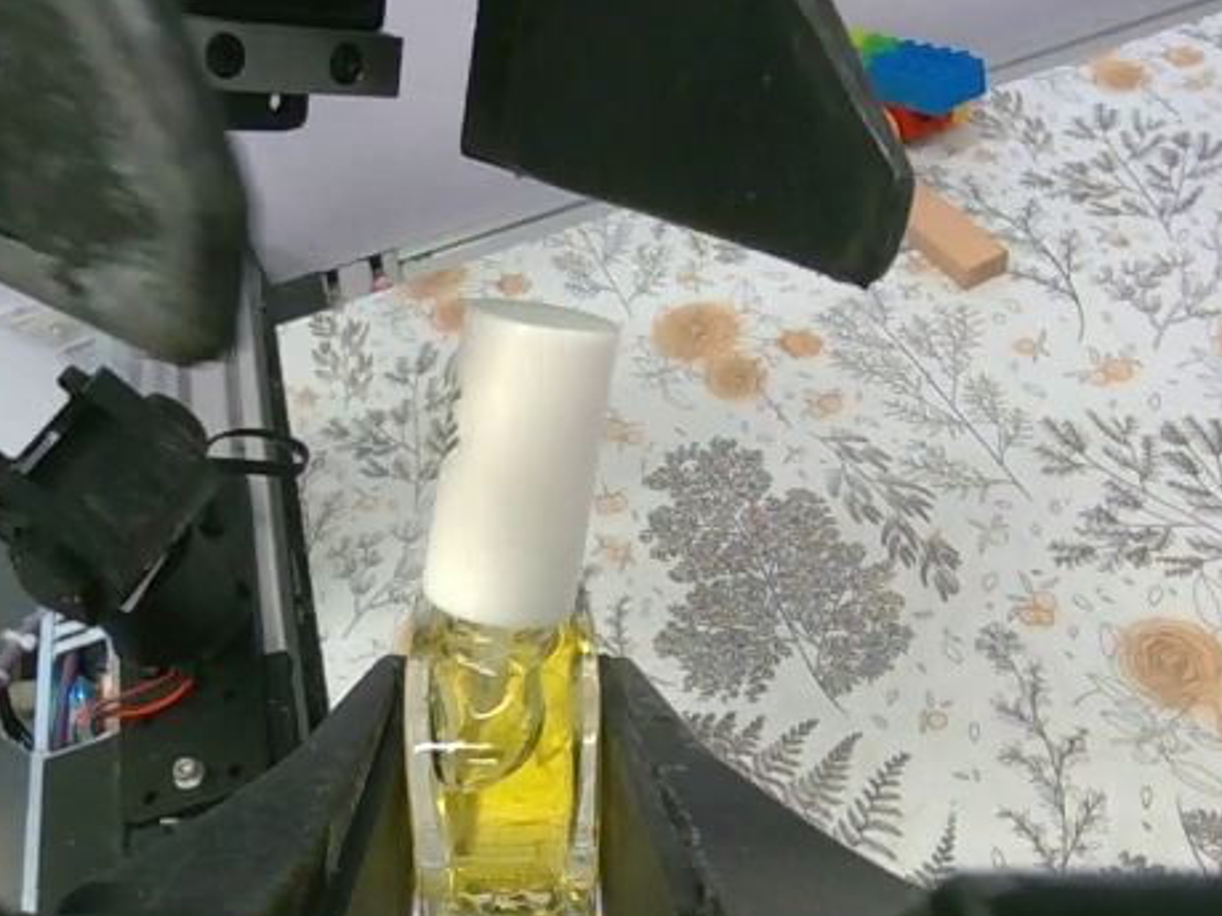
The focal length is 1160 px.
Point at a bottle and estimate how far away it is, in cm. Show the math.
Pixel: (504, 720)
Edge pixels: (410, 624), (591, 631)
Apparent span = sqrt((591 - 410)^2 + (631 - 624)^2) = 181 px
True span ≈ 1.9 cm
Depth = focal length * true span / apparent span = 1160 * 1.9 / 181 = 12.2 cm
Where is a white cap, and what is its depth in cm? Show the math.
Pixel: (512, 512)
Edge pixels: (493, 627), (546, 306)
Apparent span = sqrt((546 - 493)^2 + (627 - 306)^2) = 325 px
True span ≈ 3.1 cm
Depth = focal length * true span / apparent span = 1160 * 3.1 / 325 = 11.1 cm
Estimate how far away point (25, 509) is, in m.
0.43
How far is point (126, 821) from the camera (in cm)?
49.8
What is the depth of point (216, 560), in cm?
53.8
